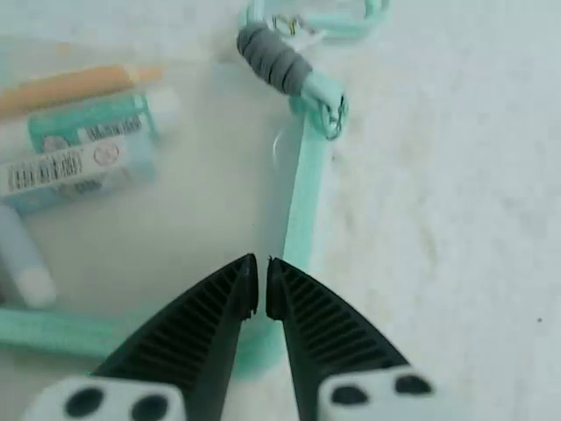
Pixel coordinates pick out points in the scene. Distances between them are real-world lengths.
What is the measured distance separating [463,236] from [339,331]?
0.096 meters

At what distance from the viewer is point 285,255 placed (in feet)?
0.528

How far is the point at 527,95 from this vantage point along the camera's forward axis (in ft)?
0.646

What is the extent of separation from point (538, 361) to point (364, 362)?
10.6 centimetres

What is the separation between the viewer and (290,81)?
16.9 centimetres

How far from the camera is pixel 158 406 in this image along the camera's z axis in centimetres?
7.0

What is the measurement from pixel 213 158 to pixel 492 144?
13.0 centimetres

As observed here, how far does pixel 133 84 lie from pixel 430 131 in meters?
0.144

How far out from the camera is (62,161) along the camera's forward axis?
0.161 meters

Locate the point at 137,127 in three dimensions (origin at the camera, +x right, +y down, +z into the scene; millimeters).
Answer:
(-67, -37, 176)

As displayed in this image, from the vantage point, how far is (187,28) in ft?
0.690

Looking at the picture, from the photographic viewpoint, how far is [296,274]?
4.94 inches

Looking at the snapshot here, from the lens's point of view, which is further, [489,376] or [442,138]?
[442,138]

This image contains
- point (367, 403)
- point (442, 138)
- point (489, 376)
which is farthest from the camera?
point (442, 138)

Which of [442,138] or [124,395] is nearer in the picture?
[124,395]

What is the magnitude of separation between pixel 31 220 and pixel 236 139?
95 mm

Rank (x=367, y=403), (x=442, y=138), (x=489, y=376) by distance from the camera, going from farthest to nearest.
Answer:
(x=442, y=138) > (x=489, y=376) > (x=367, y=403)

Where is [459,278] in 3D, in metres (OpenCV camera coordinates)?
(0.070, 0.028, 0.162)

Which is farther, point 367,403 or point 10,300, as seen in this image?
point 10,300

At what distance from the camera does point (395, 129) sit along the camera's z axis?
0.188 meters

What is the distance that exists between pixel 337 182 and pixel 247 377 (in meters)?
0.089

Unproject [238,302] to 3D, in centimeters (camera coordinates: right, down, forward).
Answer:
(-1.5, 2.7, 11.7)

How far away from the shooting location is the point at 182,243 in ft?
0.545
